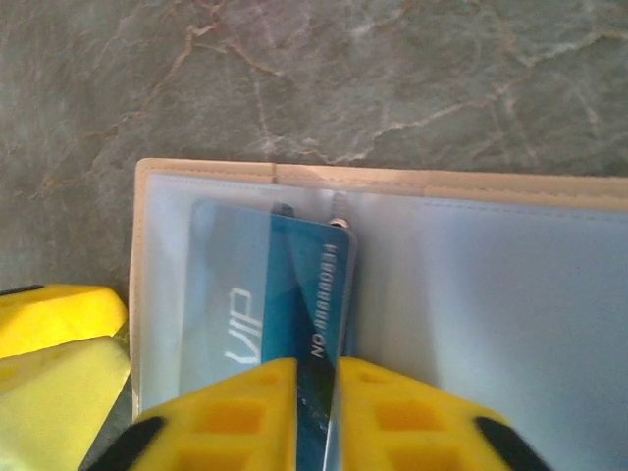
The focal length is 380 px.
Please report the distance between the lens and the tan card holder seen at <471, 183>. 0.080 metres
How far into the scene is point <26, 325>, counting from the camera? 0.141 metres
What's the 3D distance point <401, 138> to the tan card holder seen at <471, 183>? 0.019 metres
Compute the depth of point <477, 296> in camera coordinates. 0.080 metres
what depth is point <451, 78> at 0.082 metres
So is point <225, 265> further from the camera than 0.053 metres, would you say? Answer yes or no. Yes
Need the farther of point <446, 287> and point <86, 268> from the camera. Point <86, 268>
